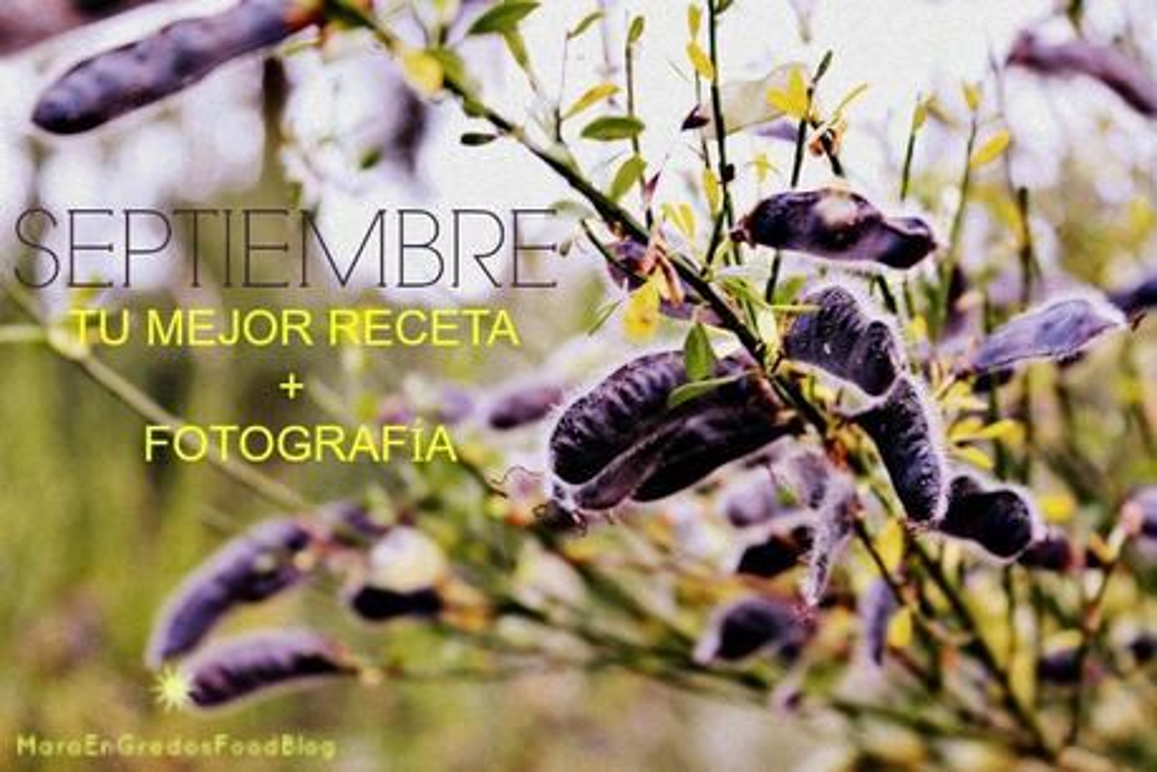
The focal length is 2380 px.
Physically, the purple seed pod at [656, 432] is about 4 centimeters in length.
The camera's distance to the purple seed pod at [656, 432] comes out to 38 centimeters.
